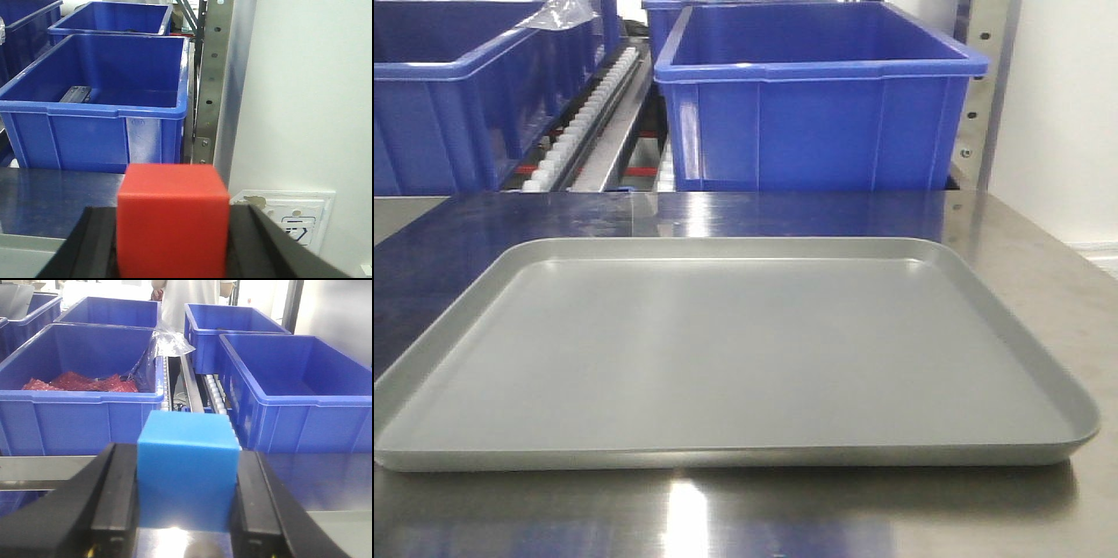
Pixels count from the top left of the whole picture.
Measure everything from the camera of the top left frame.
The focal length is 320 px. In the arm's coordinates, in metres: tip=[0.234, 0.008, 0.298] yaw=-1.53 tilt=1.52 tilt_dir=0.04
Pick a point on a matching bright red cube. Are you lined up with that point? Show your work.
Matching bright red cube: pixel (173, 226)
Spot straight below the gripper: (168, 221)
Gap right in the picture ≈ 0.001 m
Gap up in the picture ≈ -0.026 m
Picture right, in the arm's axes = (cos(yaw), sin(yaw)) = (cos(-1.53), sin(-1.53)) = (0.041, -0.999)
Picture up, in the arm's axes = (-sin(yaw), cos(yaw)) = (0.999, 0.041)
Move = gap right × picture right + gap up × picture up = 0.001 × (0.041, -0.999) + (-0.026) × (0.999, 0.041) = (-0.026, -0.002) m
New position = tip + move = (0.234, 0.008) + (-0.026, -0.002) = (0.208, 0.006) m
Length of the move = √((-0.026)² + (-0.002)²) = 0.026 m
Lined up (within 0.02 m)? 0.026 ≥ 0.02, so no
